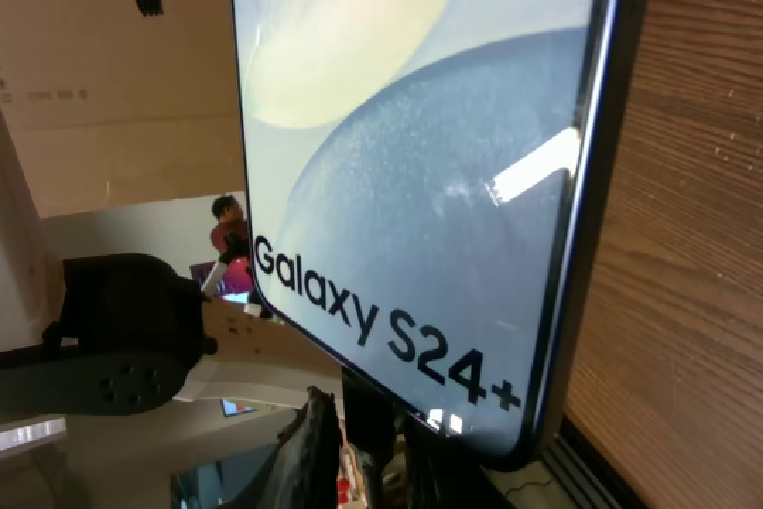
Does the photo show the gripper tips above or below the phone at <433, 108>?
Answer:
below
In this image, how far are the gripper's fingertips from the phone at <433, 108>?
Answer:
64 mm
